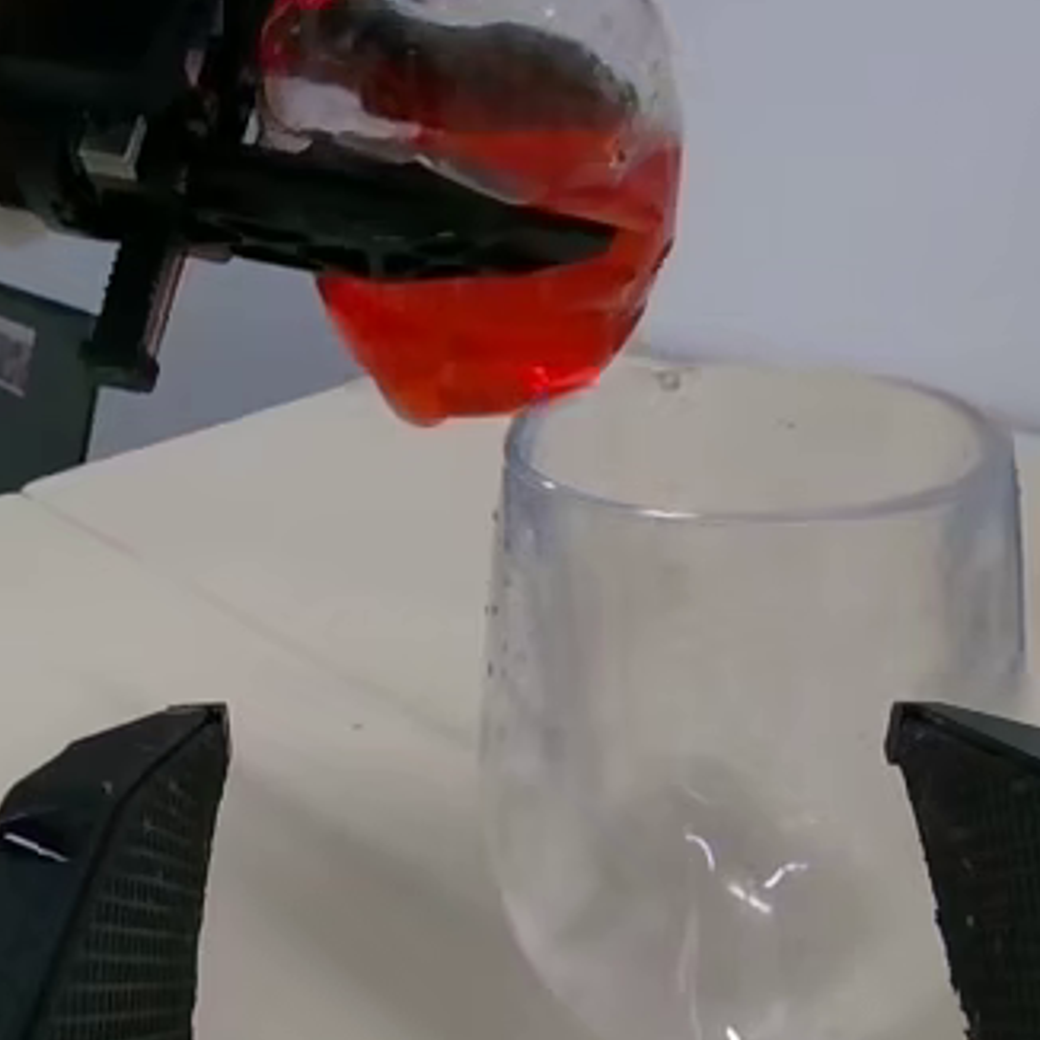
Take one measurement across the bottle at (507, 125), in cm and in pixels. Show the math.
Physical span: about 6.1 cm
Opposite edges: (344, 146), (677, 104)
Span in pixels = sqrt((677 - 344)^2 + (146 - 104)^2) = 336 px
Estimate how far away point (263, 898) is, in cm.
36.4
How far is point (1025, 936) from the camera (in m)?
0.08
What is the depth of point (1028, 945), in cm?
8.2
